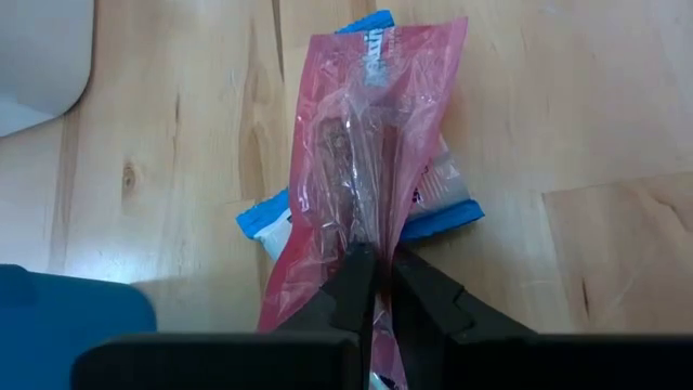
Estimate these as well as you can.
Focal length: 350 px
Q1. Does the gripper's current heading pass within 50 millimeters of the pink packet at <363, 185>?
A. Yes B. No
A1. A. Yes

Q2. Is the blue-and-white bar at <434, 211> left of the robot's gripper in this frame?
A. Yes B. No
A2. B. No

